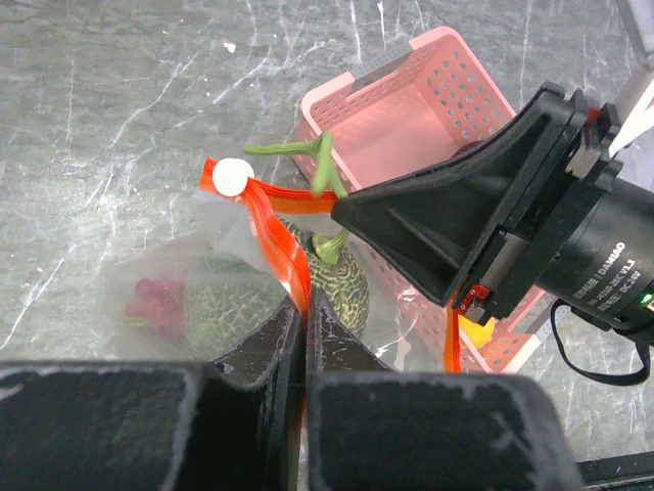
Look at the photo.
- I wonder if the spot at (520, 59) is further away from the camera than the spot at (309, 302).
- Yes.
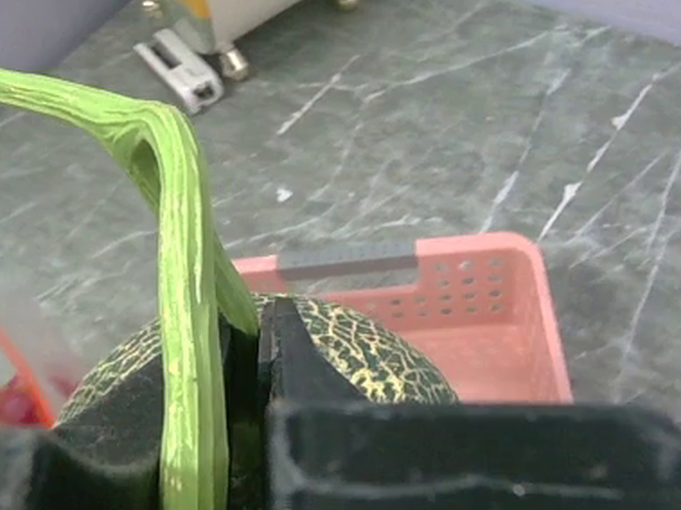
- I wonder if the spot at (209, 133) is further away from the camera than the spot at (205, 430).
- Yes.
